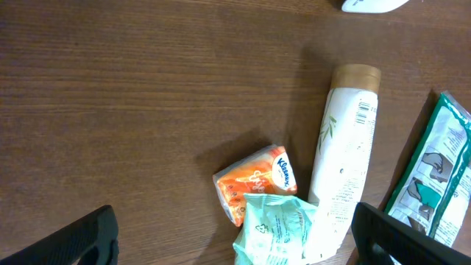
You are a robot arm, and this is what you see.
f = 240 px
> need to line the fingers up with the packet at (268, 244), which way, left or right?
right
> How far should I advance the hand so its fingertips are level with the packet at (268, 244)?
0.077 m
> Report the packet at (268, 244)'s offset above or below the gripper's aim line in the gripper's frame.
down 0.111 m
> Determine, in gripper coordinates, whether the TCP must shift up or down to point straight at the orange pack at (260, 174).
down
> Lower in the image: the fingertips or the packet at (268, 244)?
the packet at (268, 244)
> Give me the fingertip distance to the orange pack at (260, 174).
0.133 m
